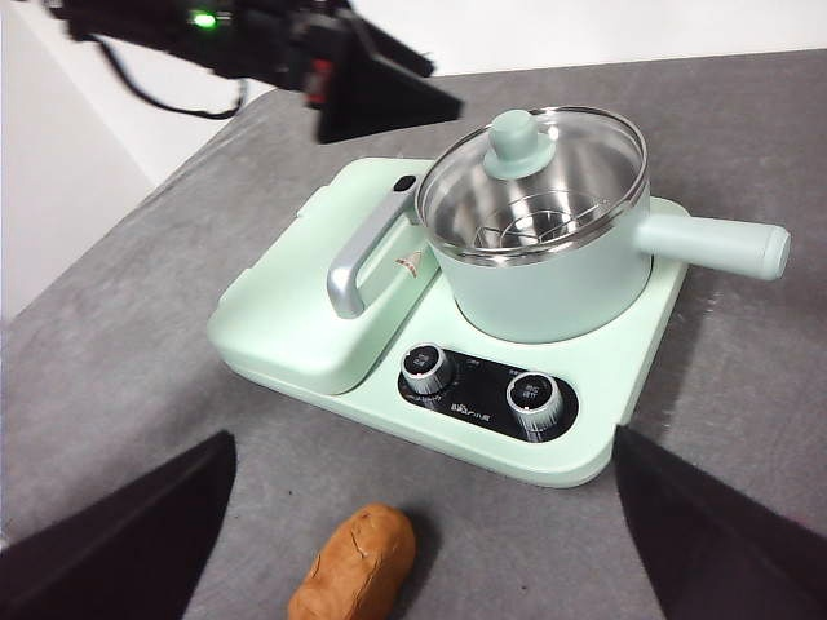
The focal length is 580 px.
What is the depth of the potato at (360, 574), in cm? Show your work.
Physical size ≈ 5.8 cm
Edge pixels: (321, 550), (397, 597)
Size in the image = √((397 − 321)² + (597 − 550)²) = 89 px
Distance from the camera = focal length × physical size / size in the image = 580 × 5.8 / 89 = 37.8 cm
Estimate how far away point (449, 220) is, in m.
0.423
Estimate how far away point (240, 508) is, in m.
0.471
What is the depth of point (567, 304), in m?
0.382
